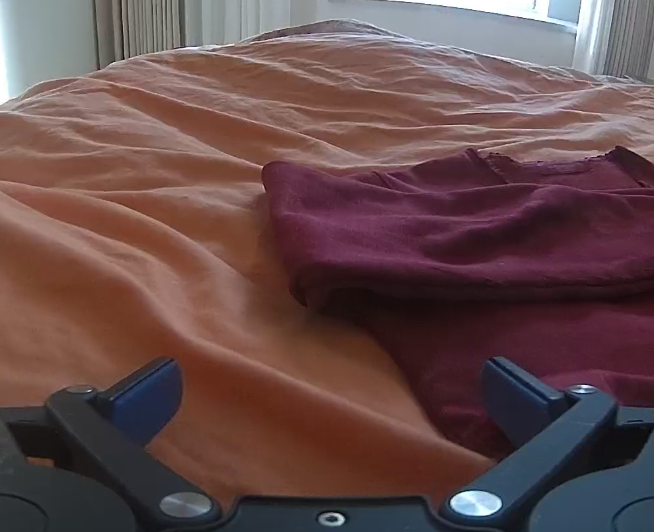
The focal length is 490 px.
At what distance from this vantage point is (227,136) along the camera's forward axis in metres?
0.434

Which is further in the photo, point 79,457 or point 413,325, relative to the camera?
point 413,325

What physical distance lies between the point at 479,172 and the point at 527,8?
3298 mm

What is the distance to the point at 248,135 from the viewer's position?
0.439 metres

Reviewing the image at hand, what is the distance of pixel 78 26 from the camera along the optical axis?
7.215 ft

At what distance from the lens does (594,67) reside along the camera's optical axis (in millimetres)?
2373

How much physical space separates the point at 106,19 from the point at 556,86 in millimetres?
2588

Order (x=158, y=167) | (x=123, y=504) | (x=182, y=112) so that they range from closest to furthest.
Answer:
(x=123, y=504) → (x=158, y=167) → (x=182, y=112)

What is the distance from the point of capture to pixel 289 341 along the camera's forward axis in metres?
0.219

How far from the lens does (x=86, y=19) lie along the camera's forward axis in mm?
2269

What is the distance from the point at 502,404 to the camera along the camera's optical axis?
131 mm

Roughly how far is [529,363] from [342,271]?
3.89 inches

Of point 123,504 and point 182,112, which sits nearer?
point 123,504

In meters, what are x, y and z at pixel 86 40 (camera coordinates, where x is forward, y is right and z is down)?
(2.333, -1.347, -1.244)

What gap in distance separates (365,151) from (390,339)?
0.266 m

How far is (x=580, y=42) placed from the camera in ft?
7.879

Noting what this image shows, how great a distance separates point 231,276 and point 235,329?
0.048 metres

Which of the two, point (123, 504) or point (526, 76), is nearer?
point (123, 504)

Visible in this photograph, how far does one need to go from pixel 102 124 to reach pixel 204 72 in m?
0.210

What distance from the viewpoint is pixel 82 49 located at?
230.9 cm

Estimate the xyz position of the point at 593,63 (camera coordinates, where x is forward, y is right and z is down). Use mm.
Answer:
(2366, 1521, -1140)

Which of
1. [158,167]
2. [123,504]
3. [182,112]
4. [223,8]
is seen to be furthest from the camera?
[223,8]

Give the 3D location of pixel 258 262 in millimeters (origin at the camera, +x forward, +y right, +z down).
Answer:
(281, -39, -2)
